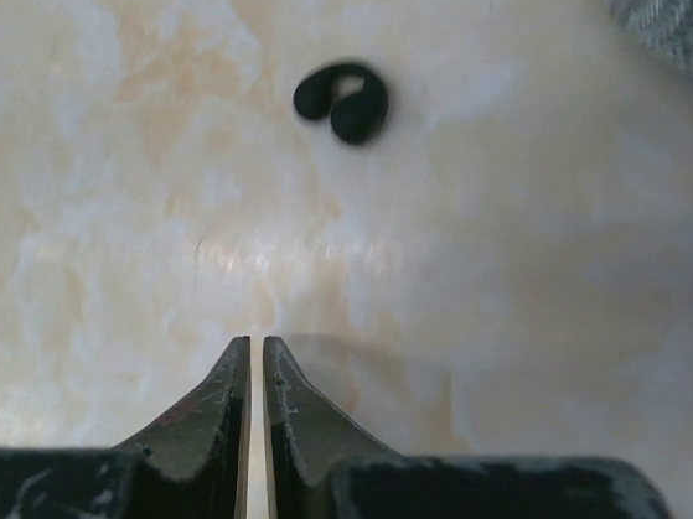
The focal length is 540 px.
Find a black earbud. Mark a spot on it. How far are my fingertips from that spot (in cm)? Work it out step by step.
Where the fingertips would meet: pixel (257, 350), depth ≈ 14.9 cm
Black earbud: pixel (357, 112), depth ≈ 14.9 cm
Ahead = object depth - fingertip depth = 14.9 - 14.9 = 0.0 cm
Right of the fingertips ≈ 2.8 cm
Down from the fingertips ≈ -6.6 cm
Total distance = √(ahead² + right² + down²) = √(0.0² + 2.8² + (-6.6)²) = 7.2 cm
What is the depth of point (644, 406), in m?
0.14
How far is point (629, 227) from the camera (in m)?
0.14
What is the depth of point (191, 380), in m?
0.17
